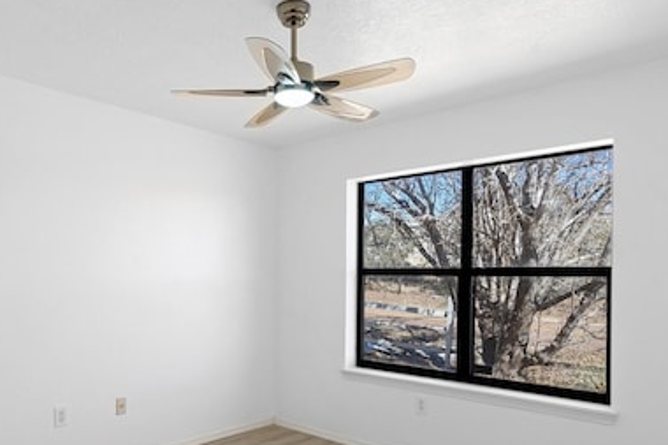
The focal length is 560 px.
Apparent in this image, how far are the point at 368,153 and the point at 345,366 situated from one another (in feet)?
5.43

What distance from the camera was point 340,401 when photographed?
4.33 meters

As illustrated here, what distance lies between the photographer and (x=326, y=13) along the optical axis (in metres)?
2.55

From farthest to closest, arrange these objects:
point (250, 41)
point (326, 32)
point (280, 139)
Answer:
point (280, 139) > point (326, 32) > point (250, 41)

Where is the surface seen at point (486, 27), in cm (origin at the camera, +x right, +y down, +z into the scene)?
(68, -88, 276)

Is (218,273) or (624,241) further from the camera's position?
(218,273)

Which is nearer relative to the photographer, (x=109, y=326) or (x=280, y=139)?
(x=109, y=326)

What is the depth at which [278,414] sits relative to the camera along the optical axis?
4733 mm

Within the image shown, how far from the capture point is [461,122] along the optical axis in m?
3.90

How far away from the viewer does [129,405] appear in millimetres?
3597

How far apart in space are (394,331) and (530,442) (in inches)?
50.2

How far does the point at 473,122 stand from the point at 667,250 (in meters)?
1.36

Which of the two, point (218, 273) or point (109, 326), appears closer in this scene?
point (109, 326)

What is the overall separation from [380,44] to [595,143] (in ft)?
4.62

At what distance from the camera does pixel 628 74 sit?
330cm

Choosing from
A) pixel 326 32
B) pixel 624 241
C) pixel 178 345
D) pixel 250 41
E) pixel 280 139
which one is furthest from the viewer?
pixel 280 139

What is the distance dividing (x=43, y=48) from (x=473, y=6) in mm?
2068

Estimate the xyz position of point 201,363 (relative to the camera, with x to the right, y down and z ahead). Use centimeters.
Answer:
(-103, 109, 414)

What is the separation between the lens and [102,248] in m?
3.55

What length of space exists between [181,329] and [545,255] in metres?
2.55

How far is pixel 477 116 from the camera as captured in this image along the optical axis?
3833 mm

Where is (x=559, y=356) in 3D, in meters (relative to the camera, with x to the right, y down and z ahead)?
(1.38, 0.84, 3.57)

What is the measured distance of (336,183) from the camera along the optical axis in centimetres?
454
